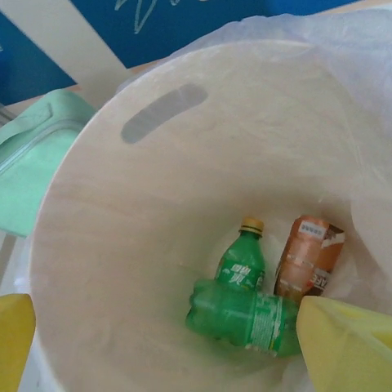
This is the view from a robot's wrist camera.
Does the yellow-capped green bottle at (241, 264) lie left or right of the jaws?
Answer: right
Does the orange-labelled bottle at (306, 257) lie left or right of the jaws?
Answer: right
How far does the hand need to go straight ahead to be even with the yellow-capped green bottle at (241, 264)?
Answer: The yellow-capped green bottle at (241, 264): 24.9 centimeters.
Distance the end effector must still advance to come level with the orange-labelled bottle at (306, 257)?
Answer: 22.8 centimeters or so.
